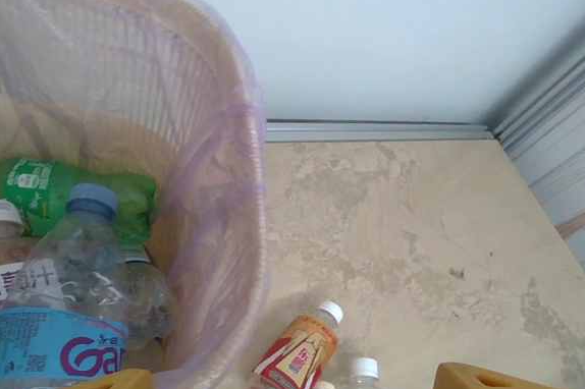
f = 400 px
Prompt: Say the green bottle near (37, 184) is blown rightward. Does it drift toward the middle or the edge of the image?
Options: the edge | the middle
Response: the middle

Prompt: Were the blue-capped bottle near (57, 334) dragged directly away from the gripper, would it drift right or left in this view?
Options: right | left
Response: left

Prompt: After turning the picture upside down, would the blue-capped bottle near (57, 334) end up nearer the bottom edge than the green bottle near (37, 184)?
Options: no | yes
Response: no

